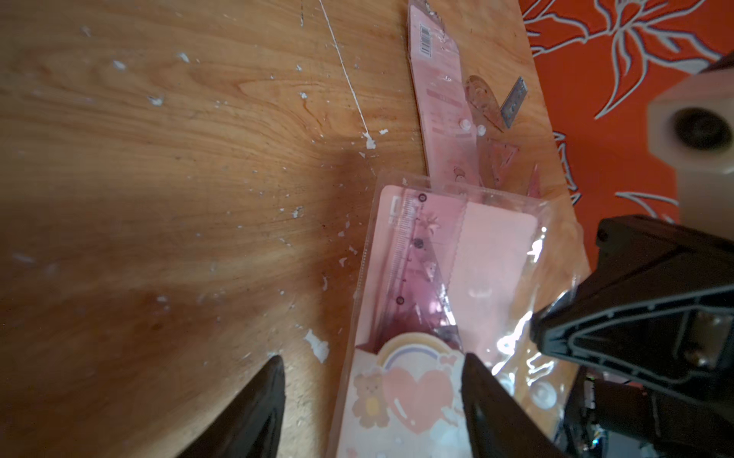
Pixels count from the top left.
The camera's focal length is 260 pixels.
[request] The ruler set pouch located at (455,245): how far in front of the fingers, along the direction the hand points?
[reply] 4.0 cm.
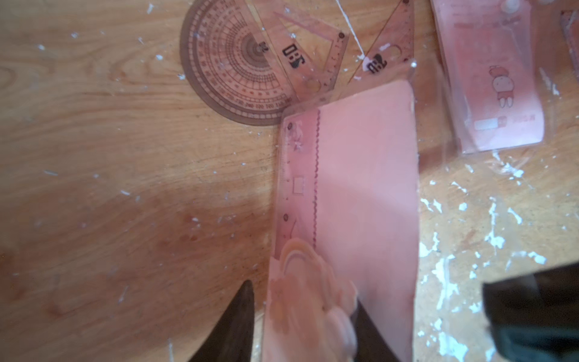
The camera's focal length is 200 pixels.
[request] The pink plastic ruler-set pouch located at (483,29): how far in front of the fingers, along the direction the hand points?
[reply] 13.4 cm.
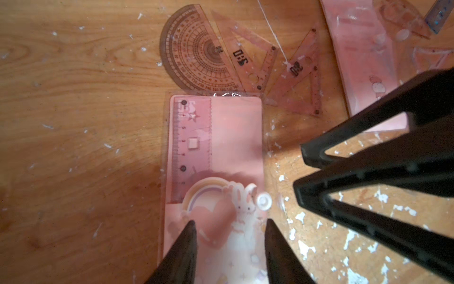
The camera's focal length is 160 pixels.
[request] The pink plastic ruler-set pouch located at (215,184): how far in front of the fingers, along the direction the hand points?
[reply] 2.9 cm.
